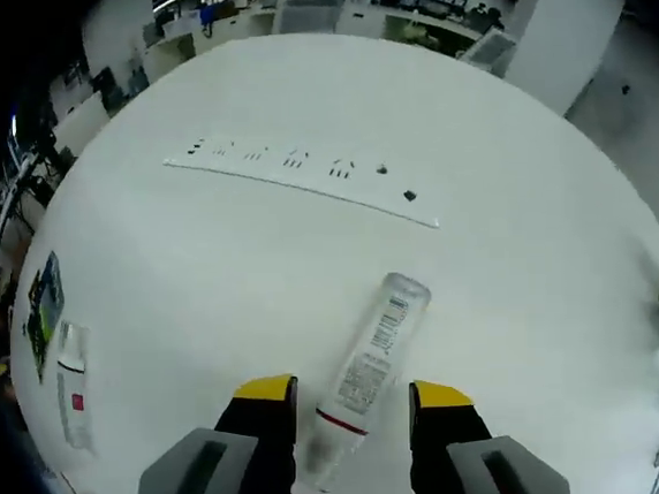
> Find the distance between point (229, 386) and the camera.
It's about 12.1 cm away.
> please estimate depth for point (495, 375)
That's 11.7 cm.
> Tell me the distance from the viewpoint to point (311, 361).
I'd estimate 12.9 cm.
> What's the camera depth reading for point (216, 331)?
About 13.7 cm.
